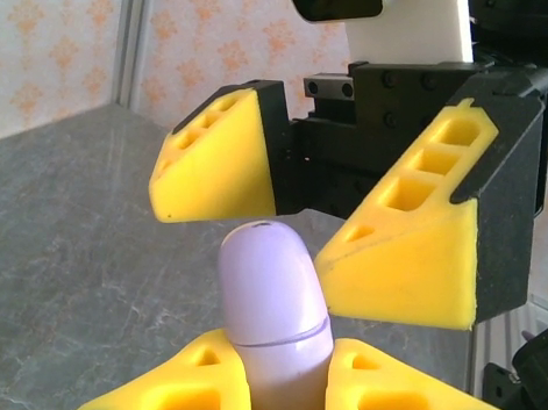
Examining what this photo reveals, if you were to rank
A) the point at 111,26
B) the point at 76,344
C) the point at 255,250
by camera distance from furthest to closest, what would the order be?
the point at 111,26, the point at 76,344, the point at 255,250

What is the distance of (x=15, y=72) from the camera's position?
2.183 feet

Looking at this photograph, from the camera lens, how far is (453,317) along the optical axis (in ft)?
0.351

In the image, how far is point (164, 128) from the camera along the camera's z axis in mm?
826

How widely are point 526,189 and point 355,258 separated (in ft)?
0.159

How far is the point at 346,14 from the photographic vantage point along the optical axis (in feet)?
0.514

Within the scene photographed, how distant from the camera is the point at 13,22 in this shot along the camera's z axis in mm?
624

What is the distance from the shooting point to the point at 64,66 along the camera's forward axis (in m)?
0.742

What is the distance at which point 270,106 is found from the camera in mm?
190

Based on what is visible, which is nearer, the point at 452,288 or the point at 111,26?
the point at 452,288

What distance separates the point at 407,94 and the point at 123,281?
43.2cm

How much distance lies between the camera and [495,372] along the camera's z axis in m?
0.554

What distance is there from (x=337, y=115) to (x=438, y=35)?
5.8cm

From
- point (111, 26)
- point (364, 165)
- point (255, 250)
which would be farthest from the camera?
point (111, 26)

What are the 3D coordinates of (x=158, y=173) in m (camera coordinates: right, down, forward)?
(-0.042, -0.012, 0.167)

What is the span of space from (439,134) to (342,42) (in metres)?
0.621

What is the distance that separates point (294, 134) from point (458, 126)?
0.312ft

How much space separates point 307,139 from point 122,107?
719 mm

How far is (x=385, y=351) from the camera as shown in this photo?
0.543 meters

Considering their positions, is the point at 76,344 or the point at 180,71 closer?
the point at 76,344

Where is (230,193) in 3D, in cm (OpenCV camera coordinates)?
(-1.7, -0.5, 18.6)

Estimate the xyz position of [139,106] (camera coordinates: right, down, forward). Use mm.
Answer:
(-264, -194, 896)

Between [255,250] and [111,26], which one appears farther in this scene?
[111,26]
